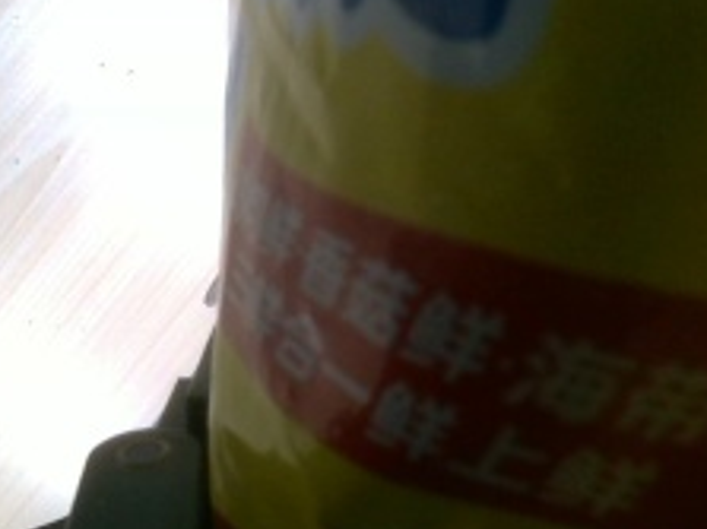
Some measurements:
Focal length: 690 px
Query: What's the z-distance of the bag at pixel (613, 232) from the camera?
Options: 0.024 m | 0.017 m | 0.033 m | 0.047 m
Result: 0.047 m
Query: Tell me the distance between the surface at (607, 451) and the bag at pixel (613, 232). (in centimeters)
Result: 1.8 cm
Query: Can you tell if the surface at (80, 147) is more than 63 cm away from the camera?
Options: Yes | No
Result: No
